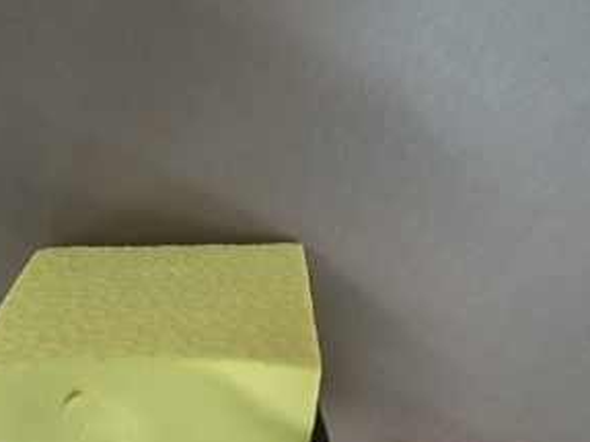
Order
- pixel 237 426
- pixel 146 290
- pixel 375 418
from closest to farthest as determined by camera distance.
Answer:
pixel 237 426
pixel 146 290
pixel 375 418

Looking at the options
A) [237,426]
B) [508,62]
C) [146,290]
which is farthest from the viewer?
[508,62]

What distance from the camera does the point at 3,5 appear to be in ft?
0.534

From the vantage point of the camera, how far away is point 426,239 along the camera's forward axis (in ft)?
0.605

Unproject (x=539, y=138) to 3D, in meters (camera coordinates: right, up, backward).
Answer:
(0.053, 0.018, -0.179)

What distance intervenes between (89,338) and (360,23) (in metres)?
0.087

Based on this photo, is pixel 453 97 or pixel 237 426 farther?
pixel 453 97

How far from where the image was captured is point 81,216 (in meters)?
0.177

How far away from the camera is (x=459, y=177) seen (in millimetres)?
181

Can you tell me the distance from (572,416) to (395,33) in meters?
0.100

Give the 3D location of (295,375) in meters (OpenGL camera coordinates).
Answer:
(0.000, -0.024, -0.128)

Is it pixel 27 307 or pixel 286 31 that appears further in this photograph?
pixel 286 31

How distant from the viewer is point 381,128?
0.176 meters

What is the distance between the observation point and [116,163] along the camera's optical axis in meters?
0.174

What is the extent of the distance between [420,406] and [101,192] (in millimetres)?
90

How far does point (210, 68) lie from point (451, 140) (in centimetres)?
5.5

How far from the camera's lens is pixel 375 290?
0.187 meters

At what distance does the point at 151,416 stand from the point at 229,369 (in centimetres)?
1.5

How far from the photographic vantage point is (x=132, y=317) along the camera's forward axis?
0.142 metres

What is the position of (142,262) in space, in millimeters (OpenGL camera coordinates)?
(-33, -9, -169)

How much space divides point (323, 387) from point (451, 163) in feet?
0.198

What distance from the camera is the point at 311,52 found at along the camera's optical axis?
17.0 cm

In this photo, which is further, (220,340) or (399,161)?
(399,161)
